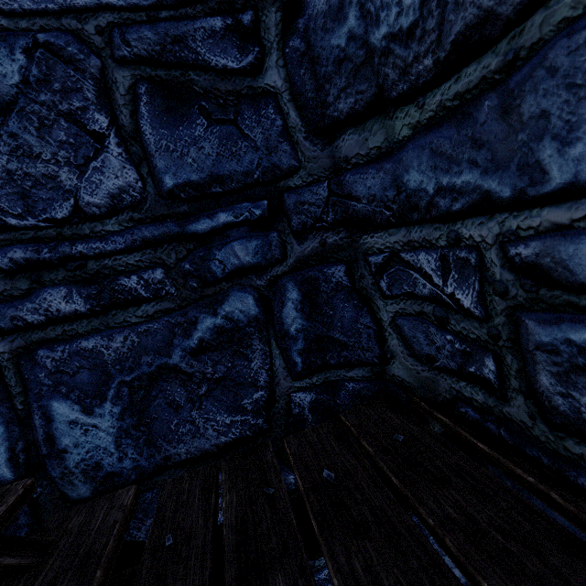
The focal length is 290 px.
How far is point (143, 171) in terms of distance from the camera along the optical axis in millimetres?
1363

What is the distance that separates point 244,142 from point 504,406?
1.56 meters

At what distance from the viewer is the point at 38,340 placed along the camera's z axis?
1314 mm

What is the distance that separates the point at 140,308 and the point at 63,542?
893mm

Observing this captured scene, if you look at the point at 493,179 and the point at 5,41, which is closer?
the point at 493,179

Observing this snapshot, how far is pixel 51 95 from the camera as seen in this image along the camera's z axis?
4.14ft

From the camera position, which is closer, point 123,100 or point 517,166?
point 517,166

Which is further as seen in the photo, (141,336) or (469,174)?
(141,336)

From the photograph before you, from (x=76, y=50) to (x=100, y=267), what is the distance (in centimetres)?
94

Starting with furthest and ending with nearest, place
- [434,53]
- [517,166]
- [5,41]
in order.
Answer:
1. [5,41]
2. [434,53]
3. [517,166]

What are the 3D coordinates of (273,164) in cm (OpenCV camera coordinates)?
(-10, -66, 150)

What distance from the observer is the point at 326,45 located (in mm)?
1305

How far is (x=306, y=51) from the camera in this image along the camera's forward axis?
1.39 metres

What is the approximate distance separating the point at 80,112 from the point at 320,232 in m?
1.20

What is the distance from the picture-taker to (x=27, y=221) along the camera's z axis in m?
1.27

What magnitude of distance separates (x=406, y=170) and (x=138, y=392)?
61.4 inches

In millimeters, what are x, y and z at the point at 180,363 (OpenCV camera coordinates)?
(-559, 349, 1461)

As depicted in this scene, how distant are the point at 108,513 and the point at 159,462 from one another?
1.14 ft

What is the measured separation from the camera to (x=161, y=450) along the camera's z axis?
4.82ft

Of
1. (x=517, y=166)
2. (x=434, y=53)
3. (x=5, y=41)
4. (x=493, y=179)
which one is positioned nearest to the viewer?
(x=517, y=166)

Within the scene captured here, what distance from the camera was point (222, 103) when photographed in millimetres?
1422

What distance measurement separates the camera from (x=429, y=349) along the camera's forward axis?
132cm

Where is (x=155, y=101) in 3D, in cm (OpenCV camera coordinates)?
(-64, -89, 135)
